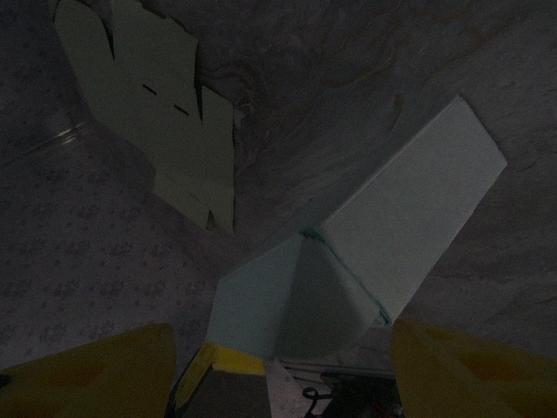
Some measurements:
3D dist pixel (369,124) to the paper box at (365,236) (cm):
11
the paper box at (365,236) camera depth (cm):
11
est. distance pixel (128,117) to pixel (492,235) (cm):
43
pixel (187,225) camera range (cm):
61
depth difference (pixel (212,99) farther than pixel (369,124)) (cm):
9
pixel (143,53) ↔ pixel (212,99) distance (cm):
9
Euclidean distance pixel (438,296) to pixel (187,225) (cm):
46
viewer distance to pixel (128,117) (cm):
45
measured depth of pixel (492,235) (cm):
18
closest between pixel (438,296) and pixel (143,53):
pixel (438,296)
